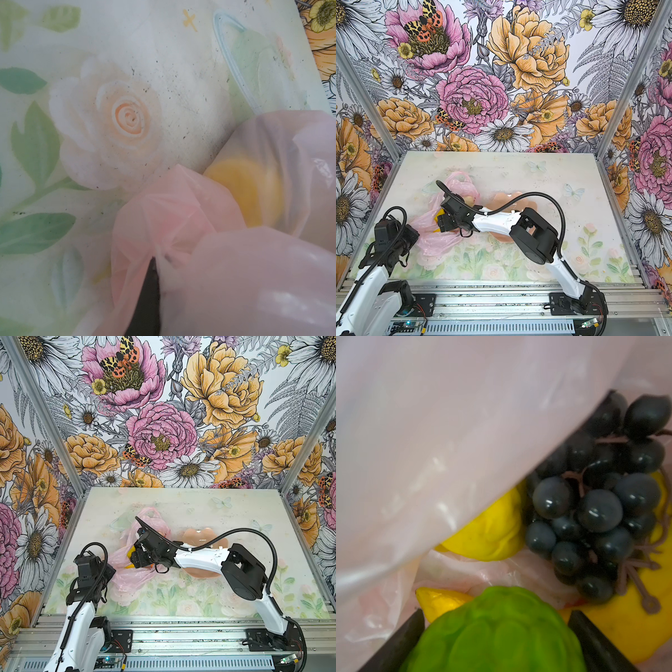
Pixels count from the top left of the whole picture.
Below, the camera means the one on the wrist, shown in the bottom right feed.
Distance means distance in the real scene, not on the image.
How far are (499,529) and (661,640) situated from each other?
9.3 centimetres

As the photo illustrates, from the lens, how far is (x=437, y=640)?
68 mm

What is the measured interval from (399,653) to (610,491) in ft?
0.350

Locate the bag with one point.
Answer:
(350, 452)

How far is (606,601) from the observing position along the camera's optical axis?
9.5cm

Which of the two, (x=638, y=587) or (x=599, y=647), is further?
(x=638, y=587)

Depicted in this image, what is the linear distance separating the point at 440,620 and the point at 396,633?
17 millimetres

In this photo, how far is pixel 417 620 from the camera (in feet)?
0.265

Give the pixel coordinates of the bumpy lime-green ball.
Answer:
[496, 633]

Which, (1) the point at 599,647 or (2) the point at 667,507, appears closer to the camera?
(1) the point at 599,647

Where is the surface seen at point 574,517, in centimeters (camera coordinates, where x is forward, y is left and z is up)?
(9.6, -3.5, -0.7)

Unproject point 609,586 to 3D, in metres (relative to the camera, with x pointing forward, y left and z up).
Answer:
(0.095, -0.053, -0.039)

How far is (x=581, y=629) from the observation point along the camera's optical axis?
3.07 inches

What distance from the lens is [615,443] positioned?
0.315 feet

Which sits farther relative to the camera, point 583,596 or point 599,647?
point 583,596

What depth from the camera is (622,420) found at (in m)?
0.097

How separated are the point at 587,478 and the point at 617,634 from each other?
73 millimetres

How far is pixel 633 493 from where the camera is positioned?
0.085 m

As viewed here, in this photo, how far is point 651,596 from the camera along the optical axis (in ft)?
0.305
